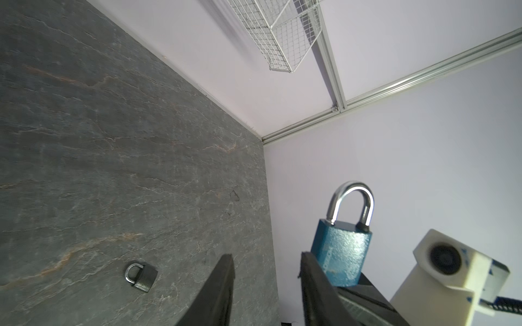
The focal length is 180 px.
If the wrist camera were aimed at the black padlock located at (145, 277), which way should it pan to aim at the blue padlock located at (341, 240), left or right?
right
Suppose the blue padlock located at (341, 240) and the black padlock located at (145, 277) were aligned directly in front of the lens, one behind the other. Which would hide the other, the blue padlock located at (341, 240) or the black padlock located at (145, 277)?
the blue padlock
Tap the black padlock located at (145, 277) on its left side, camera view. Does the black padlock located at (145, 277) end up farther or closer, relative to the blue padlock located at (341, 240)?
closer
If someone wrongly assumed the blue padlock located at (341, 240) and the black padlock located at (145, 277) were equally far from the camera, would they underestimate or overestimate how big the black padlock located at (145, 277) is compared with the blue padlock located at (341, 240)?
underestimate
